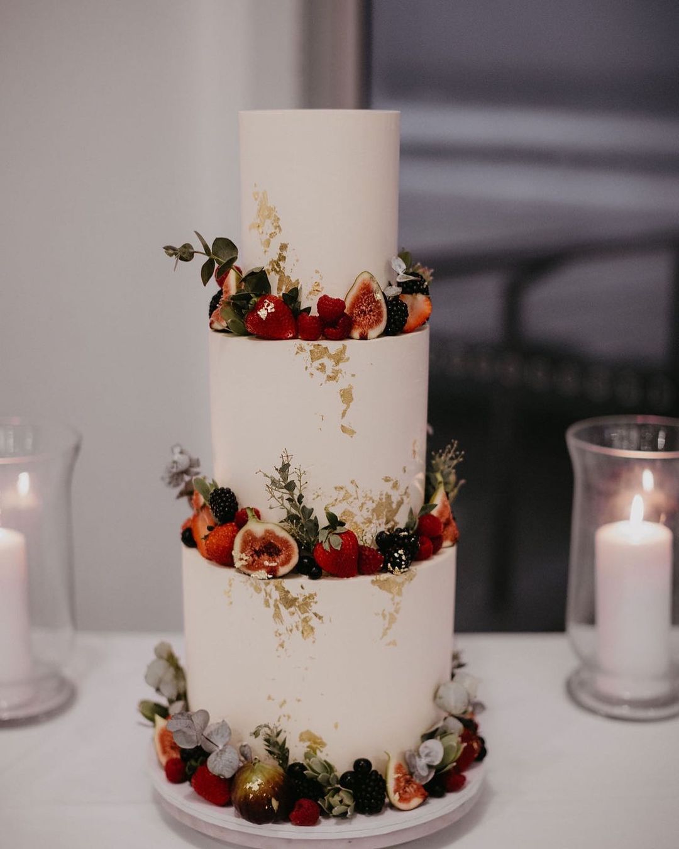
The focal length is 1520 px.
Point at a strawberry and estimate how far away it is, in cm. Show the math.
Pixel: (337, 548)
Opposite edges: (329, 510), (343, 577)
Size in pixels = √((343 − 329)² + (577 − 510)²) = 68 px
True size ≈ 5.5 cm
Depth = focal length × true size ÷ size in pixels = 1520 × 5.5 ÷ 68 = 122.9 cm
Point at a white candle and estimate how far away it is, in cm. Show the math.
Pixel: (633, 605)
Opposite edges: (633, 697), (637, 495)
Size in pixels = √((637 − 633)² + (697 − 495)²) = 202 px
True size ≈ 19.5 cm
Depth = focal length × true size ÷ size in pixels = 1520 × 19.5 ÷ 202 = 146.7 cm
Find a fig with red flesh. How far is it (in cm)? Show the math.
Pixel: (264, 549)
Opposite edges: (237, 533), (293, 567)
Size in pixels = √((293 − 237)² + (567 − 533)²) = 66 px
True size ≈ 5.3 cm
Depth = focal length × true size ÷ size in pixels = 1520 × 5.3 ÷ 66 = 122.1 cm
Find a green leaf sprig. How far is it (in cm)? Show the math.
Pixel: (293, 502)
Opposite edges: (281, 454), (310, 552)
Size in pixels = √((310 − 281)² + (552 − 454)²) = 102 px
True size ≈ 8.2 cm
Depth = focal length × true size ÷ size in pixels = 1520 × 8.2 ÷ 102 = 122.2 cm
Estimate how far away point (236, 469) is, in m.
1.254
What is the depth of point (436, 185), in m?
1.865
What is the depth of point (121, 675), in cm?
154.9
